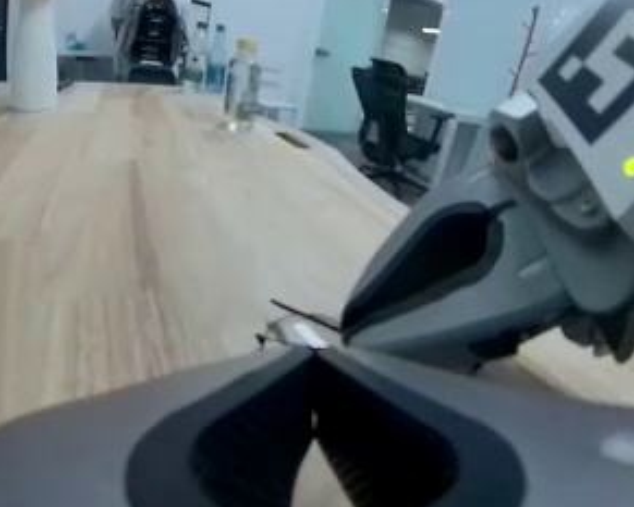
Question: What's the depth to the person at (153, 35) (m)?
Answer: 1.63 meters.

Question: Find the depth of the surface at (330, 85). In m, please.
Answer: 3.84 meters.

Question: How much distance separates the camera from the surface at (242, 170) (m)?
Answer: 0.42 meters.

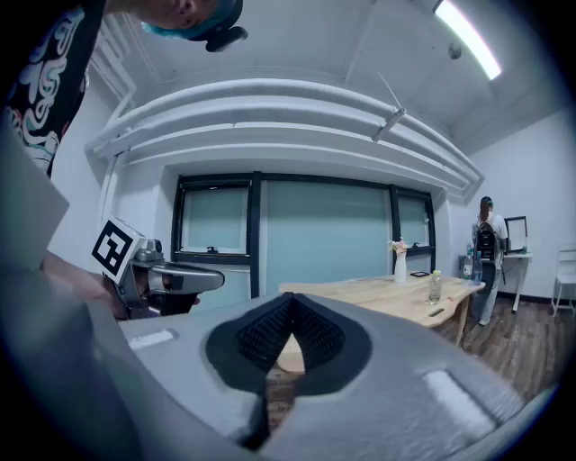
Question: What's the depth to the surface at (391, 213) (m)?
Answer: 1.62 meters.

Question: Find the depth of the surface at (339, 122). In m, please.
Answer: 0.92 meters.

Question: How much distance separates the camera from the surface at (294, 278) (m)?
Answer: 1.43 meters.

